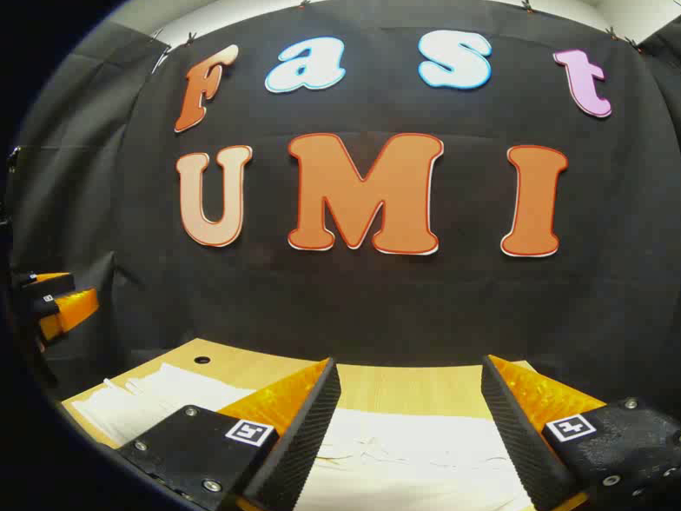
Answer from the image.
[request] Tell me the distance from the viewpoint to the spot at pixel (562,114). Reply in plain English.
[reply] About 455 mm.
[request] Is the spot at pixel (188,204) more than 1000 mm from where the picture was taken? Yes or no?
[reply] no
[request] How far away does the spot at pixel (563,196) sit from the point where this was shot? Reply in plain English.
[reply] The camera is 513 mm from the spot at pixel (563,196).
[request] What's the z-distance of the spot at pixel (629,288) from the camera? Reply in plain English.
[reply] Roughly 490 mm from the viewpoint.
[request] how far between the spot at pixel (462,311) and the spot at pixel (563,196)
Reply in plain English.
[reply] My estimate is 433 mm.
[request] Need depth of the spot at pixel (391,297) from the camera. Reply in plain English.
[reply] Close to 678 mm.
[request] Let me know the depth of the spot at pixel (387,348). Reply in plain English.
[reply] The spot at pixel (387,348) sits about 718 mm away.
